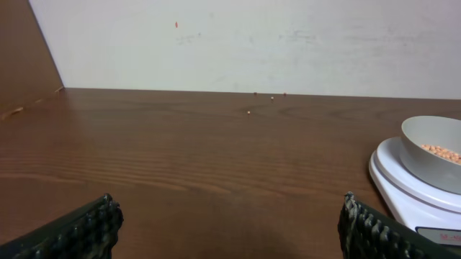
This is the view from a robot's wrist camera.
> To center the gripper on the scale at (x=425, y=207), go left or right?
Right
> How far does the arm still need to advance before the fingertips are even with the scale at (x=425, y=207)? Roughly is fine.
~13 cm
